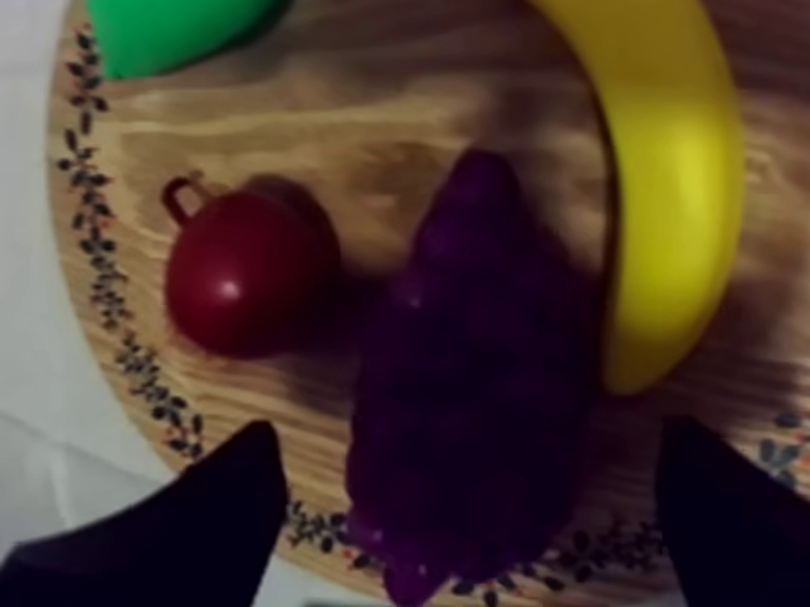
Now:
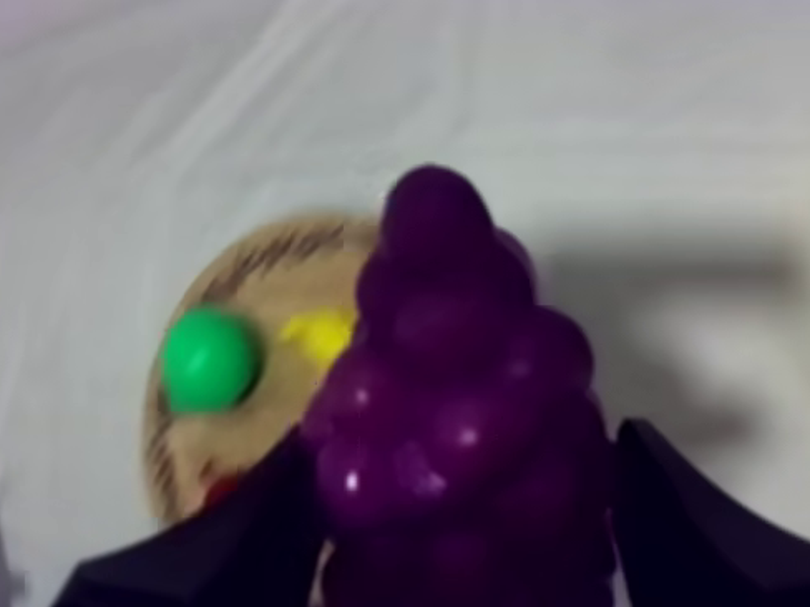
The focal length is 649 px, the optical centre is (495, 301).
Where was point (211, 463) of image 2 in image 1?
[179, 184]
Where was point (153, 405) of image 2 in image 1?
[64, 84]
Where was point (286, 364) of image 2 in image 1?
out of view
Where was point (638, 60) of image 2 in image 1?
out of view
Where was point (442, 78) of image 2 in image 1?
out of view
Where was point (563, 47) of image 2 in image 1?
out of view
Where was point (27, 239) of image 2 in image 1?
out of view
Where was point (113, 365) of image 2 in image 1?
out of view
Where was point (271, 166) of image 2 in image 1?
out of view
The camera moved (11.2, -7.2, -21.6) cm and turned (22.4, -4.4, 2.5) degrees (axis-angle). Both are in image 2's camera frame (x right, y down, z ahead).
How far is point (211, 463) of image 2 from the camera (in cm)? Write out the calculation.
Match in image 1: (179, 184)
Lens distortion: too large to triangulate
Depth ≈ 41.7 cm
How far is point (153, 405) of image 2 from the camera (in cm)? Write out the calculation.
Match in image 1: (64, 84)
Lens distortion: too large to triangulate
Depth ≈ 43.2 cm
